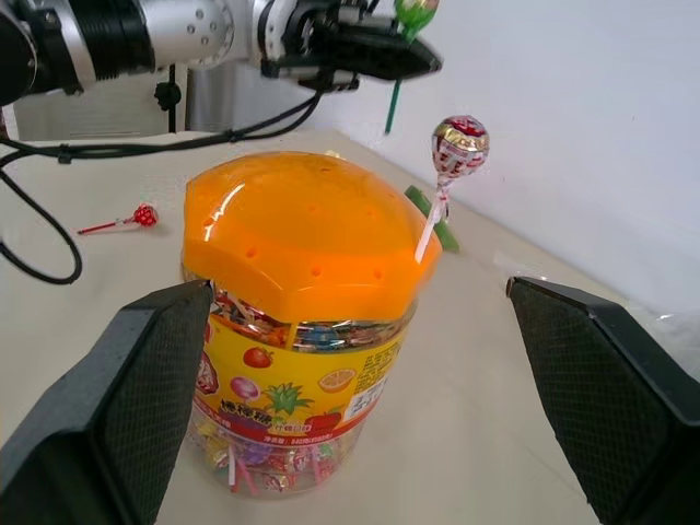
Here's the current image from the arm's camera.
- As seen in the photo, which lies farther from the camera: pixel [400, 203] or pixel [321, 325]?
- pixel [400, 203]
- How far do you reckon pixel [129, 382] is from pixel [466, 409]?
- about 37cm
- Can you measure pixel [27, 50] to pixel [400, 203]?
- about 23cm
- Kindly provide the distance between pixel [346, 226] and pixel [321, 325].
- about 5cm
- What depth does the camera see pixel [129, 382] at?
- about 6cm
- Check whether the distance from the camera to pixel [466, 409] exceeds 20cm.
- yes
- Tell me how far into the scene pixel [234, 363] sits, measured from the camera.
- about 22cm
